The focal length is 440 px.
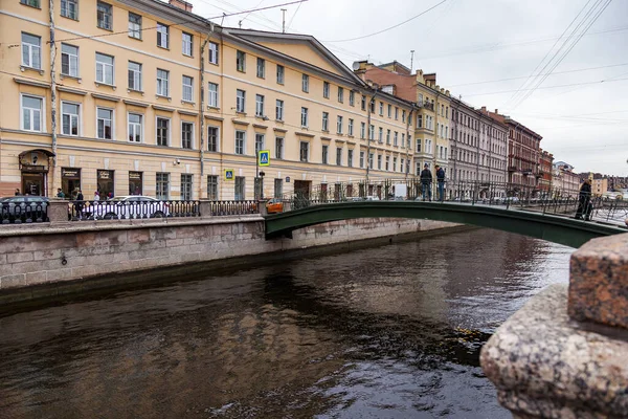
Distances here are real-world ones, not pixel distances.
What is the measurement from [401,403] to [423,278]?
1012cm

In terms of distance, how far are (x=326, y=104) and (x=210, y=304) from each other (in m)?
26.1

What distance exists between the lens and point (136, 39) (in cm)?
2283

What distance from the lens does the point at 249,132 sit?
95.2 feet

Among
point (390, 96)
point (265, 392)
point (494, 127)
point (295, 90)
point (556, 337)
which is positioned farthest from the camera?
point (494, 127)

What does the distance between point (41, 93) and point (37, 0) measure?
3913mm

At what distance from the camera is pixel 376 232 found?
1118 inches

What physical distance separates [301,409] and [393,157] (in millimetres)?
40689

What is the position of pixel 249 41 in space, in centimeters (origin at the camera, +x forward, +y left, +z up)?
(2841, 412, 1076)

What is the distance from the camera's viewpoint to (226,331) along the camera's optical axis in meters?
10.2

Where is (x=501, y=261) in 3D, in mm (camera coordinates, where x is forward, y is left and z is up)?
(21109, -8939, -2465)

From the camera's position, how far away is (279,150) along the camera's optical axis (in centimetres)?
3169

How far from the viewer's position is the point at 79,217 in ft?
47.1

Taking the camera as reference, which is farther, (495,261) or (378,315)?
(495,261)

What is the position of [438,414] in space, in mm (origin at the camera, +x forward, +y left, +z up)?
(6680, -1867, -3081)

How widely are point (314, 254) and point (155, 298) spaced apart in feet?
35.1

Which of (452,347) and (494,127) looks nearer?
(452,347)

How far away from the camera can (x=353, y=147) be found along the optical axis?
1545 inches

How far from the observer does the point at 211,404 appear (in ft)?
22.1

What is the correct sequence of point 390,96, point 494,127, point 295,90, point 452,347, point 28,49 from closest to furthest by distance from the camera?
point 452,347 < point 28,49 < point 295,90 < point 390,96 < point 494,127

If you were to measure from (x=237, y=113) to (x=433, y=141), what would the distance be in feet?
99.9

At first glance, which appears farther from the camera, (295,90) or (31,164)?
(295,90)

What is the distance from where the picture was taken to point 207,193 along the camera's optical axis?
87.9 feet
